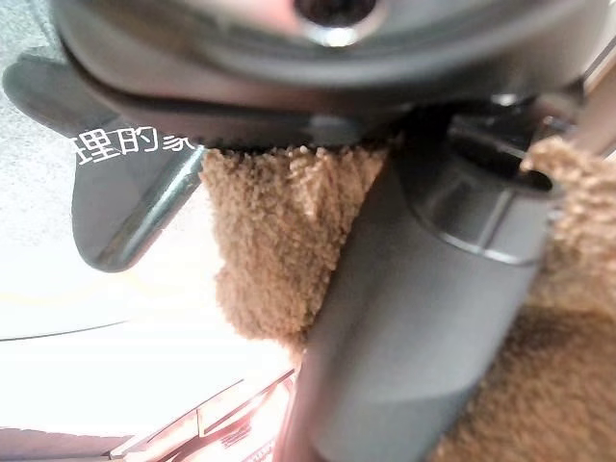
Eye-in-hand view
Query: Calculate the distance from the point at (527, 107) to the point at (433, 78). Answer in cm. Answer in a sentence.
Result: I get 2.7 centimetres.
Query: Calculate the distance from the point at (159, 33) to the point at (175, 92). Answer in cm. Answer in a sentence.
Result: I get 1.5 centimetres.
Query: Calculate the distance from the point at (490, 362) to the point at (441, 410). Answer in cm. Answer in a sentence.
Result: I get 2.0 centimetres.
Query: the camera and the point at (175, 92) less than 11 centimetres apart?
Result: yes
